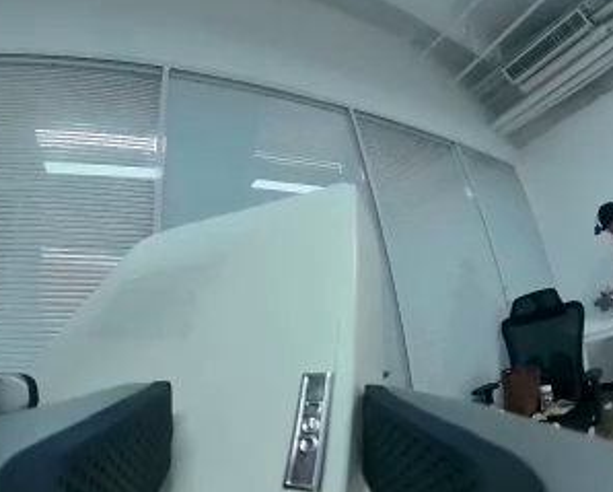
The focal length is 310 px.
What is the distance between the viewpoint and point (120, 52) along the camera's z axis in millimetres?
1160

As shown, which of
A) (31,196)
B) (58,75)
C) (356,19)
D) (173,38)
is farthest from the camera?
(356,19)

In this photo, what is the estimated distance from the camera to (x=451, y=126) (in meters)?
2.317

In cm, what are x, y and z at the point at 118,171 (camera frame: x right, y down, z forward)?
(-70.3, -28.0, 101.6)

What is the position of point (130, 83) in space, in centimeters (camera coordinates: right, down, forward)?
(-77.7, -73.8, 115.5)

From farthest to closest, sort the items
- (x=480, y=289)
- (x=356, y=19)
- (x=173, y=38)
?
(x=356, y=19) > (x=480, y=289) > (x=173, y=38)

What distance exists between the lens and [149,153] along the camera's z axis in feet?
3.595

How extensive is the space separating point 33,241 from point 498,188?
302.0 cm

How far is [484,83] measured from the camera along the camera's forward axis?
2720 mm

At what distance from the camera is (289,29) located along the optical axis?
1.783m

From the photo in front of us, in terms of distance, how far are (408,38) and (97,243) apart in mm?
2966

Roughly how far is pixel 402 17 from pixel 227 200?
2367mm

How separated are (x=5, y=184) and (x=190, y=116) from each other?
807mm

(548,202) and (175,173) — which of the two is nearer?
(175,173)

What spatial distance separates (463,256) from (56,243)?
81.25 inches

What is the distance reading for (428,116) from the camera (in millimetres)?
2191

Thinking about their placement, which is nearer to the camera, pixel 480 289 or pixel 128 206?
pixel 128 206

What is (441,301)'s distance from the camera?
161.3 centimetres

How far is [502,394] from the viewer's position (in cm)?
146.7

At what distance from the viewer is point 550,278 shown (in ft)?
7.936

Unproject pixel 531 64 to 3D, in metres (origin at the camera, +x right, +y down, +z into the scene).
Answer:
(1.948, -1.496, 2.130)

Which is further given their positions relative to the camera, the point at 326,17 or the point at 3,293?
the point at 326,17

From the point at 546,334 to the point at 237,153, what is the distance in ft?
6.310
